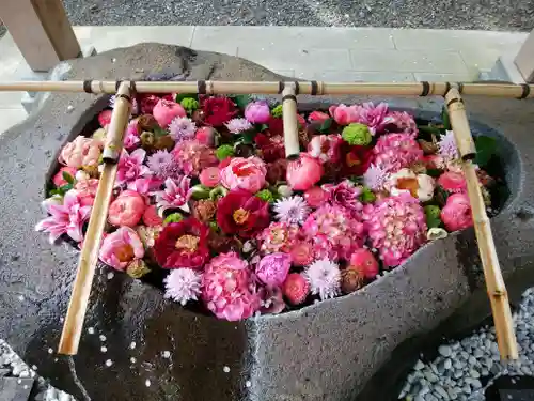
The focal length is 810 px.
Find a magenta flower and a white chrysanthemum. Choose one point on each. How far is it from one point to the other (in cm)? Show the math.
Magenta flower: at (65, 218), depth ≈ 172.0 cm
White chrysanthemum: at (324, 278), depth ≈ 166.3 cm
Gap across the image ≈ 56.2 cm
Depth gap = 172.0 − 166.3 = 5.7 cm
Straight-line distance = √(gap across the image² + depth gap²) = √(56.2² + 5.7²) = 56.5 cm
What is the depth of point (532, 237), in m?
1.702
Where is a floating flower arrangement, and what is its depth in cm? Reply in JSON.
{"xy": [267, 200], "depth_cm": 177.7}
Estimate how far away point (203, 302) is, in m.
1.662
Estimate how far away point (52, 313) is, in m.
1.629
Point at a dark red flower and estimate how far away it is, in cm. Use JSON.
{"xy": [183, 245], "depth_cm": 167.4}
